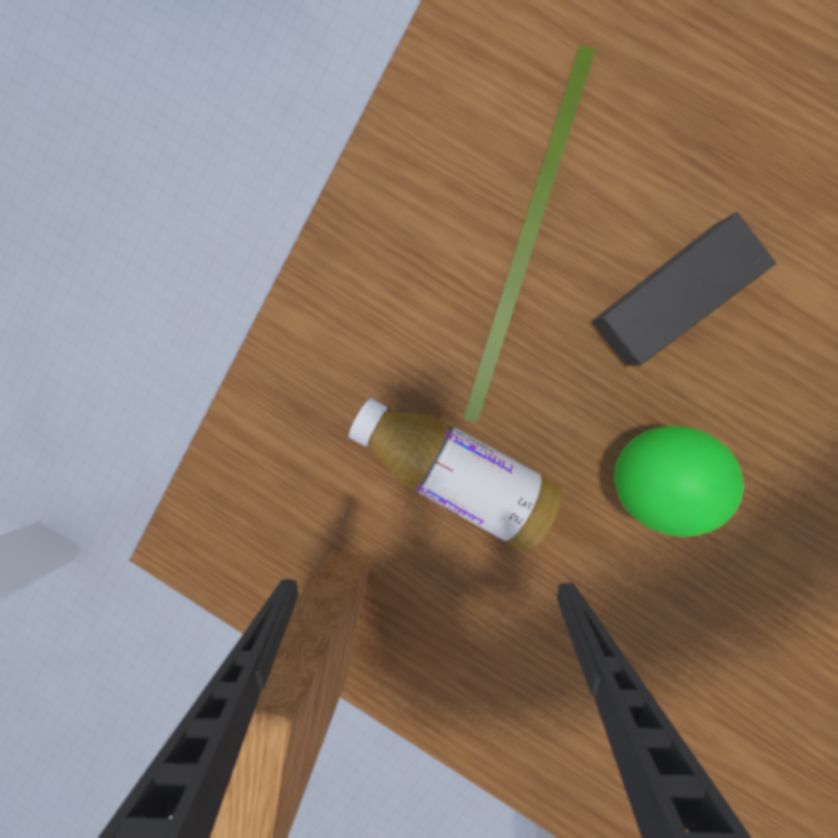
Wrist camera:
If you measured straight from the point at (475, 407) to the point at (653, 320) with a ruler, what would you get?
12.2 cm
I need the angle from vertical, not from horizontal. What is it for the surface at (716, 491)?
79°
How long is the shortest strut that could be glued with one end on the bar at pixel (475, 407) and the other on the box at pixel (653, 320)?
5.2 cm
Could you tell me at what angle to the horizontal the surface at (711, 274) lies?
0°
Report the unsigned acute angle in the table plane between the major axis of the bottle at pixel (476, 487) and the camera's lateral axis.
28°
